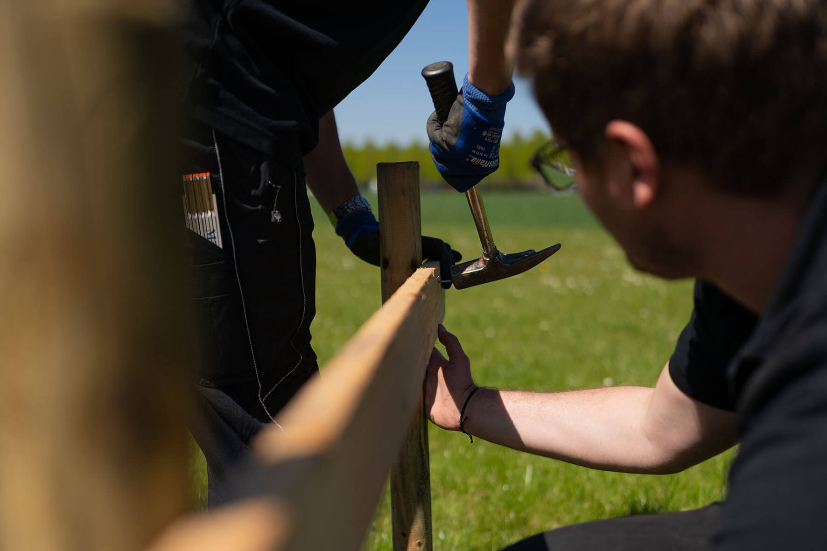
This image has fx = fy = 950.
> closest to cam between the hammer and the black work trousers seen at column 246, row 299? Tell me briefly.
The nearer one is the black work trousers.
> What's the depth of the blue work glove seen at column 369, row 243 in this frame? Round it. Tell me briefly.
Approximately 1.7 meters.
